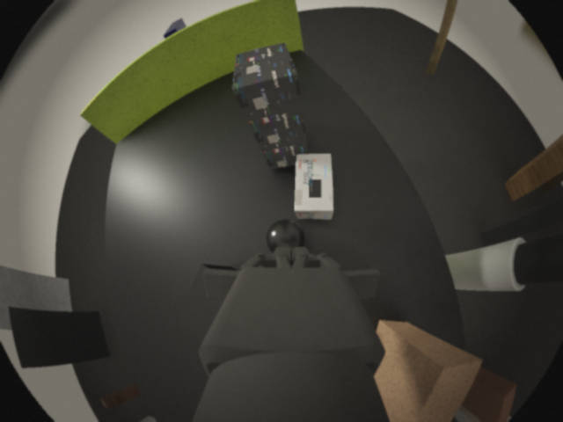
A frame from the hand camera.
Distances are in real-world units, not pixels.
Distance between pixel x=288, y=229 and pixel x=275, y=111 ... 11.7 cm
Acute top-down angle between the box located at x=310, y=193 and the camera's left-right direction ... 87°
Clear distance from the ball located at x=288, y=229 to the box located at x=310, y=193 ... 0.9 cm
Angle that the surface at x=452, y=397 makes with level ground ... 0°
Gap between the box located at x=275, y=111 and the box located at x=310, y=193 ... 0.5 cm
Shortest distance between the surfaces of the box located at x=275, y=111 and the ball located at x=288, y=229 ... 8.1 cm
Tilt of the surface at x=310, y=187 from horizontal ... 0°
